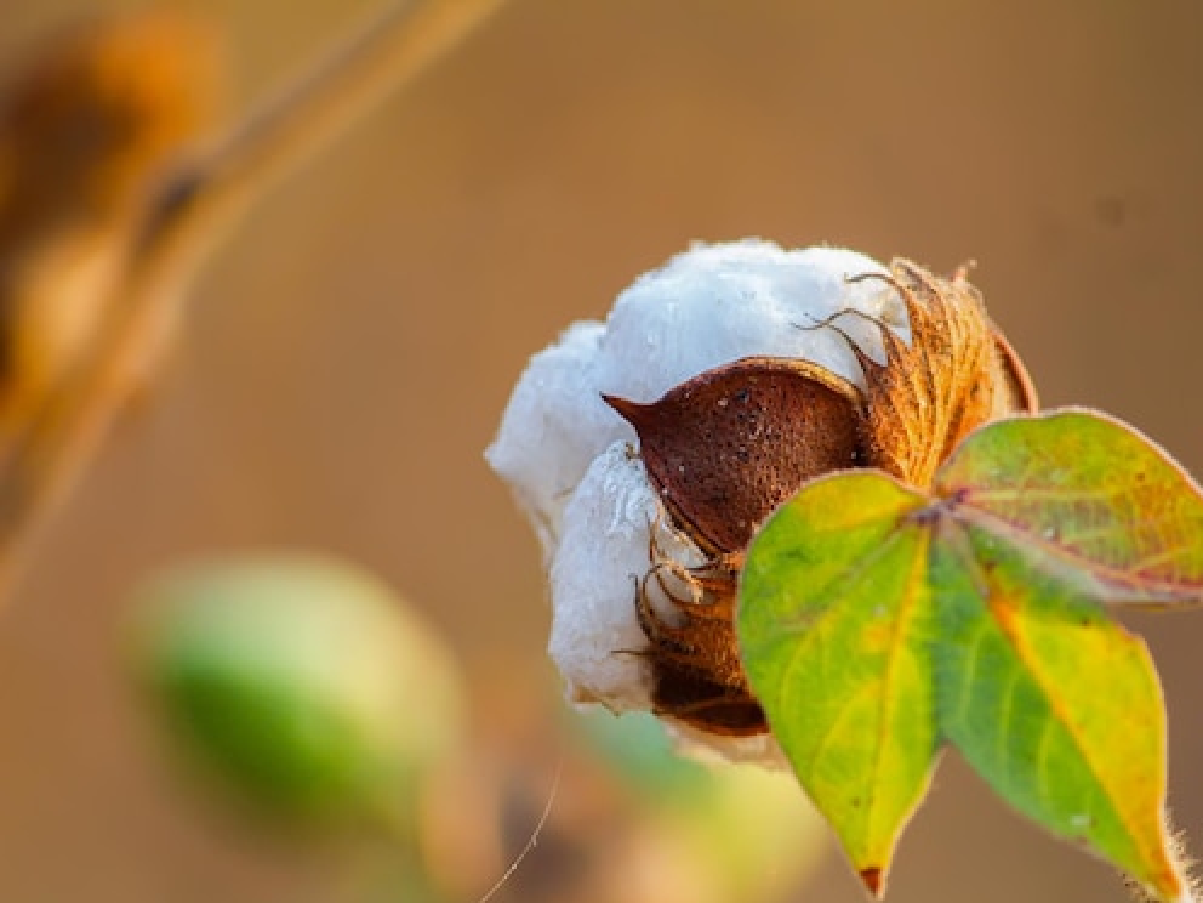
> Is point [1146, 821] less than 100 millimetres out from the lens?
No
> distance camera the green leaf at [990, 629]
250 millimetres
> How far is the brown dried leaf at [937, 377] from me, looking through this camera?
275 millimetres
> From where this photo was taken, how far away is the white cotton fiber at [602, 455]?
274 millimetres
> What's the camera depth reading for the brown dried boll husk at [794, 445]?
268 millimetres
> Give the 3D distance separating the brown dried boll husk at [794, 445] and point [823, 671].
28 millimetres
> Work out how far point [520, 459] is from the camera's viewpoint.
280 millimetres
